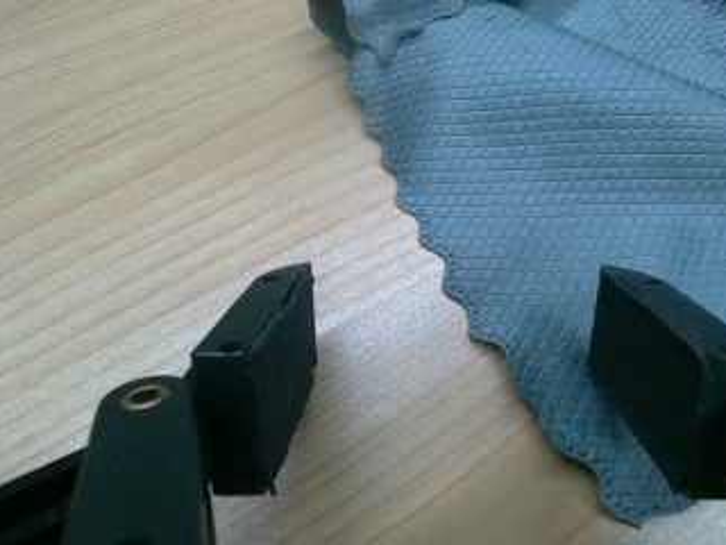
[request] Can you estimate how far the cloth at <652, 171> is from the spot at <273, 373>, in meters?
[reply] 0.09 meters
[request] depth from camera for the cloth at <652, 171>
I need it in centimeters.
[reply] 11 centimeters
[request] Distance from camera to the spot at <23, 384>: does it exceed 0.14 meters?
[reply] no
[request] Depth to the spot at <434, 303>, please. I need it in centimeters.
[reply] 11 centimeters
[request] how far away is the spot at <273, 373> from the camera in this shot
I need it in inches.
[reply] 3 inches
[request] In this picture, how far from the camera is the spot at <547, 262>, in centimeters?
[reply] 10 centimeters
